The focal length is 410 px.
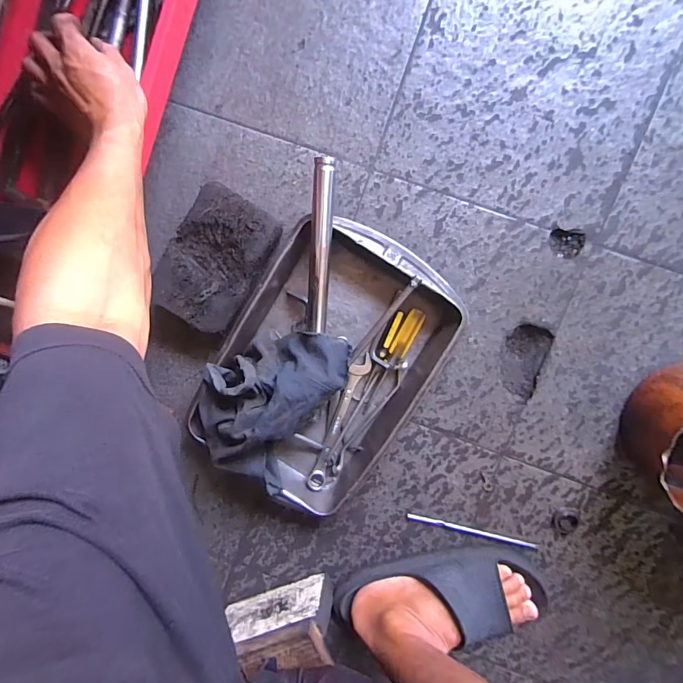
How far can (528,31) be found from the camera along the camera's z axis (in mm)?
489

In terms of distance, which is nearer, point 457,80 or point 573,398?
point 457,80

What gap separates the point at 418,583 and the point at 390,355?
0.31 metres

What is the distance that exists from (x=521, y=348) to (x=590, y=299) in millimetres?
101

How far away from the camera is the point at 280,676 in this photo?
0.44 m

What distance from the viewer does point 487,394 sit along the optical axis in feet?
1.85

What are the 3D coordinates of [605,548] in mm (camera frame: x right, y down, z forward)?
(355, 278, 587)

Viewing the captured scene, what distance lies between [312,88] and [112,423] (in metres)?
0.47

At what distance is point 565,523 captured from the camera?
582mm

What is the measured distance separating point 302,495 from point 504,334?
0.35m

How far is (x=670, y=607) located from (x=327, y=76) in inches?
33.20

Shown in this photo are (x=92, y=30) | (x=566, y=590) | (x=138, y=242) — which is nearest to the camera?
(x=138, y=242)

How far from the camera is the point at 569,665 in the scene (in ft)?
2.02

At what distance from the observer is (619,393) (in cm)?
55.3

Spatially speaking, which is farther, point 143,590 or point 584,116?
point 584,116

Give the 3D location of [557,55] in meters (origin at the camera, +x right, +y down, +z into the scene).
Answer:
(0.257, -0.343, 0.492)

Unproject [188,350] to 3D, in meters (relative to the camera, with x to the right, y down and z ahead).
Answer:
(-0.219, 0.012, 0.578)

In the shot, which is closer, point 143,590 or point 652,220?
point 143,590

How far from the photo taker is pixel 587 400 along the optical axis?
21.94 inches

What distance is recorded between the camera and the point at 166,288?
19.73 inches

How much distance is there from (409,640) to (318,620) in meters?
0.12

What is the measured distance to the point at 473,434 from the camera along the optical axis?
0.57m

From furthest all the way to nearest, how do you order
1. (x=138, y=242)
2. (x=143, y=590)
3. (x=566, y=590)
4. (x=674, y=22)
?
(x=566, y=590)
(x=674, y=22)
(x=138, y=242)
(x=143, y=590)
